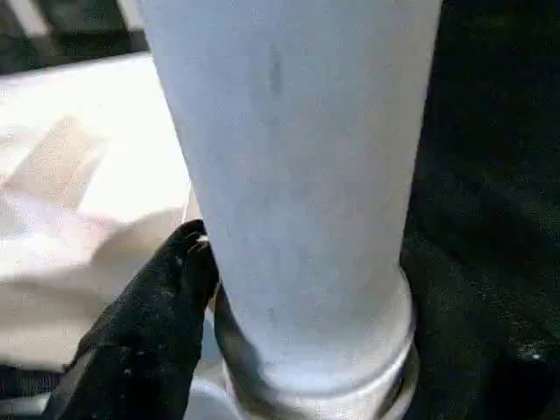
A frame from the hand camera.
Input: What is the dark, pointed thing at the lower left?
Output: A black gripper finger
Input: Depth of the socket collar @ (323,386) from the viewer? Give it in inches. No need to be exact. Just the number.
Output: 3
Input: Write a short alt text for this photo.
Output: A pale tube seated in a round collar, seen close up between dark gripper fingers.
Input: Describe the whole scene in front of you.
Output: A smooth, pale cylinder fills the middle of the view, with its lower end in a rounded rim. Dark gripper fingers are near the bottom on either side. The background is bright and blurry on the left and almost black on the right.
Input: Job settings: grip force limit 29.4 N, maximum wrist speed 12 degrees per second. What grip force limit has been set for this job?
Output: The grip force limit is 29.4 N.
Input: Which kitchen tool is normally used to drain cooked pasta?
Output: A colander
